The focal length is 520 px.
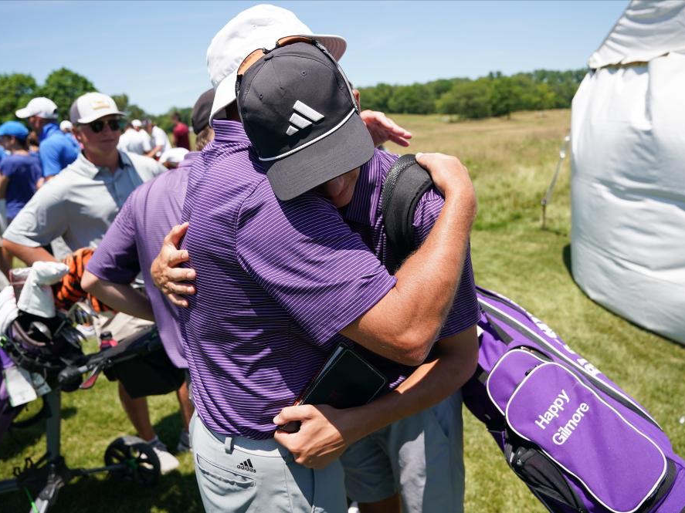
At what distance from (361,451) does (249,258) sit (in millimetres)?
1138

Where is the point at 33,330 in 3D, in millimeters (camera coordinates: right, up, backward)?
(-1501, -360, -2555)

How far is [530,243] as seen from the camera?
831cm

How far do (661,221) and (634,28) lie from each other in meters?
2.01

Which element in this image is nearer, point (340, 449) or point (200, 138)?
point (340, 449)

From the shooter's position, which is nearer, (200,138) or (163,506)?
(200,138)

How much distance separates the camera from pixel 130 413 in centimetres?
372

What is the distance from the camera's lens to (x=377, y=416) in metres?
1.52

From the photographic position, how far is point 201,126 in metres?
2.69

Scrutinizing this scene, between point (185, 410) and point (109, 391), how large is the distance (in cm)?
155

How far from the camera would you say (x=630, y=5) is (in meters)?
5.22

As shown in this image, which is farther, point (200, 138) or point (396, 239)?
point (200, 138)

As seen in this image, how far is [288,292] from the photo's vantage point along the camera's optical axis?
44.8 inches

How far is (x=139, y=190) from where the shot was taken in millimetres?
2346

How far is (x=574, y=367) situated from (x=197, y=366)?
4.61 ft

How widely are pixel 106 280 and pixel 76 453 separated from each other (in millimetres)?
2395

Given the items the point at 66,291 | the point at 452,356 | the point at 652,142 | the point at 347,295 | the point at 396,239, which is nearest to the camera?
the point at 347,295

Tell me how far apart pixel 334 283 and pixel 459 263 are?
0.29 meters

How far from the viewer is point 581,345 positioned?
5.00 meters

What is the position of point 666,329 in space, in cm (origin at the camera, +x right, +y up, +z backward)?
(309, -70, -493)

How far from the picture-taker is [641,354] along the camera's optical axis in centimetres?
475

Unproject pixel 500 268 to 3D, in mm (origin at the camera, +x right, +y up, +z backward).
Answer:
(2213, -173, -7293)

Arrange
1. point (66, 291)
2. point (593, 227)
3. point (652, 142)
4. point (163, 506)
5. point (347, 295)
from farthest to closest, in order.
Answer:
point (593, 227), point (652, 142), point (163, 506), point (66, 291), point (347, 295)
